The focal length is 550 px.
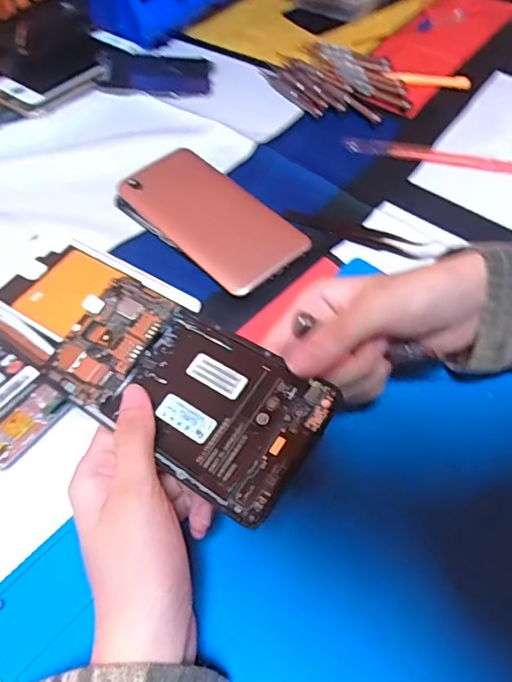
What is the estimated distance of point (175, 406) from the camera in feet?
0.871

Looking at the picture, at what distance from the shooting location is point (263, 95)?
0.526 meters

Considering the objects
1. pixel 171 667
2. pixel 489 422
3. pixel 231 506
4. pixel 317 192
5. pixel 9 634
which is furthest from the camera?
pixel 317 192

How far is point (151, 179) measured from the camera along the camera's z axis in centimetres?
43.8

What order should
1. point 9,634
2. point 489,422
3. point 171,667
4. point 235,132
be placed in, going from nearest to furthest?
point 171,667 → point 9,634 → point 489,422 → point 235,132

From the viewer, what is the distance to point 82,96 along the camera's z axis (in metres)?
0.508

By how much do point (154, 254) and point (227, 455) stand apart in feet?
0.668

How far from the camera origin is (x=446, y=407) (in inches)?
12.93

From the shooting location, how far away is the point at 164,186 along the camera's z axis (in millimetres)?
434

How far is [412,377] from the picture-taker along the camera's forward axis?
33.6cm

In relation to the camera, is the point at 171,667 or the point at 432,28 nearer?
the point at 171,667

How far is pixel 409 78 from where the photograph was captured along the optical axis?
51.5 cm

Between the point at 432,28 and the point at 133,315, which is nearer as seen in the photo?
the point at 133,315

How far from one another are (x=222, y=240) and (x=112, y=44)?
0.298 meters

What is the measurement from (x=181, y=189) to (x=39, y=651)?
31.9 cm

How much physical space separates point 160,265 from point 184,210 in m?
0.054

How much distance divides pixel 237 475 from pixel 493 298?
0.527 ft

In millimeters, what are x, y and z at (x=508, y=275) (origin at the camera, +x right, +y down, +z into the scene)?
(133, -35, 290)

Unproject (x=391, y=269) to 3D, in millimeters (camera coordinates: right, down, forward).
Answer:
(100, -53, 404)

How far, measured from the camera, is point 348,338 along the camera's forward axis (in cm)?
25.4

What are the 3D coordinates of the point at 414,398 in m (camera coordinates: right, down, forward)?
(0.095, 0.035, 0.330)

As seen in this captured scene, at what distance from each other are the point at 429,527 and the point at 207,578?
0.119 m

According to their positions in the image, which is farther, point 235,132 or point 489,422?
point 235,132
